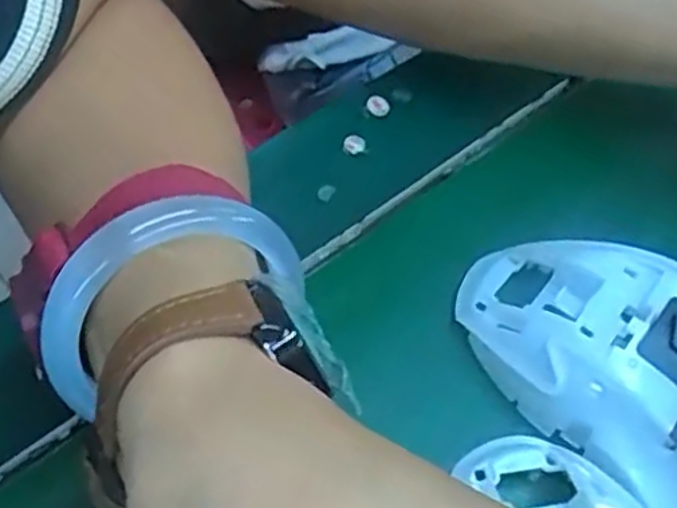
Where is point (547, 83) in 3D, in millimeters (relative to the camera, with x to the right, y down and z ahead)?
(88, -71, 354)

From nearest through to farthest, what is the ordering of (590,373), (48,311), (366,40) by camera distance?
(48,311) < (590,373) < (366,40)

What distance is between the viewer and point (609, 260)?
27.7 cm

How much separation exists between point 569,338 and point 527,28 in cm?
12.0

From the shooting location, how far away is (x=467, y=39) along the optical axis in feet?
1.081

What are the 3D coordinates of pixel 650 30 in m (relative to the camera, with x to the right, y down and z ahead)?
(0.108, -0.077, 0.291)

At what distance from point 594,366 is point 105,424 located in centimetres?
15.0

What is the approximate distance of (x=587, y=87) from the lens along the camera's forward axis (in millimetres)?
355

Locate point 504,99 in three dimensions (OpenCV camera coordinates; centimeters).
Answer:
(7.0, -6.5, 35.3)

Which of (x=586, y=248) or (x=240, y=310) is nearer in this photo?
(x=240, y=310)

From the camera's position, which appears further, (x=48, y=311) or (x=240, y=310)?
(x=48, y=311)

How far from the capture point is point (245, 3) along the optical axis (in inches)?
22.84

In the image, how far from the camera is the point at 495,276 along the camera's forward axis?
29.3 cm

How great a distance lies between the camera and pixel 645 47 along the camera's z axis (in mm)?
296

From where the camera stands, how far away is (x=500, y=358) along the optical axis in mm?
273

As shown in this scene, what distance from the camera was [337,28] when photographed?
536 millimetres

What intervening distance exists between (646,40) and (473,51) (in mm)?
67

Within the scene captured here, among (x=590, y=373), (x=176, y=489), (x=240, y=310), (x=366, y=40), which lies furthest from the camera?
(x=366, y=40)

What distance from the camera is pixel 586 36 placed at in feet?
0.986

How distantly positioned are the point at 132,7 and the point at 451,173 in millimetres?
137

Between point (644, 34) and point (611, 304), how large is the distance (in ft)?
0.319

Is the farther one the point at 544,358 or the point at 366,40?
the point at 366,40

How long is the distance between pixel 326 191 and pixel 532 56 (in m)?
0.094
